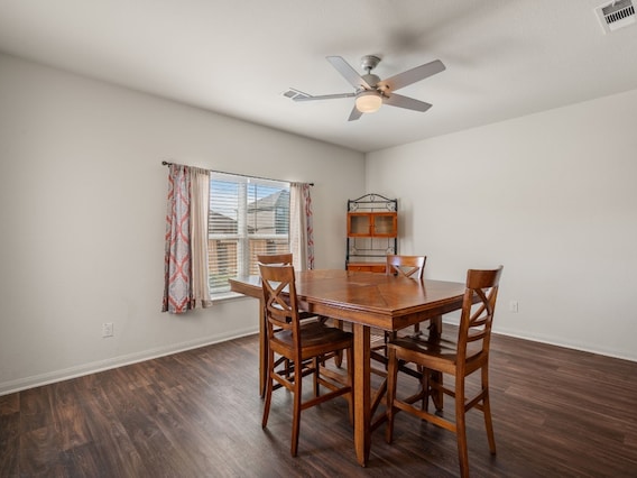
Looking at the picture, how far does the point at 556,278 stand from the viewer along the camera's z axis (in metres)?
3.62

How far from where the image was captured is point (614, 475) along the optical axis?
164 centimetres

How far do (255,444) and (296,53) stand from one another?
272 centimetres

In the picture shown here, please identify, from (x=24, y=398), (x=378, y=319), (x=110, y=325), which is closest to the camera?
(x=378, y=319)

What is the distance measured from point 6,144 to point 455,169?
4.70 metres

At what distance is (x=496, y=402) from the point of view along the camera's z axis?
7.79ft

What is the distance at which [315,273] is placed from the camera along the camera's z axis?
3.04 meters

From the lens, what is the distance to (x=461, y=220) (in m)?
4.42

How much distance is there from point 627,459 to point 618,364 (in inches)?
68.5

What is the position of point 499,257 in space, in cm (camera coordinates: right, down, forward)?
(226, 23, 406)

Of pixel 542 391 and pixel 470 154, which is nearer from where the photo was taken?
pixel 542 391

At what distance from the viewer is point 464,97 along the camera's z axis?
3.31m

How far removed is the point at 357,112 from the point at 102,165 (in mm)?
2345

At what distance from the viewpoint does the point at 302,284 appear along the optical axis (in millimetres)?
2384

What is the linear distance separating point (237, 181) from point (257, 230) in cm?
68

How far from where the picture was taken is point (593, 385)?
262 centimetres

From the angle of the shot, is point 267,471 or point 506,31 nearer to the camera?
point 267,471

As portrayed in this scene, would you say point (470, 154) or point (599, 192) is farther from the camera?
point (470, 154)

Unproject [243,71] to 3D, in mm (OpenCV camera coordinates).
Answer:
(-637, -1438, 2836)

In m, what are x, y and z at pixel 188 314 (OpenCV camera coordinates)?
(-1.40, 0.82, 3.59)

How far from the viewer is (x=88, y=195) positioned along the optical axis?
2.97 metres

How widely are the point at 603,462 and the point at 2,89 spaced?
471 cm

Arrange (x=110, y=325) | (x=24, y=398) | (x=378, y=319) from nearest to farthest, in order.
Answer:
(x=378, y=319), (x=24, y=398), (x=110, y=325)
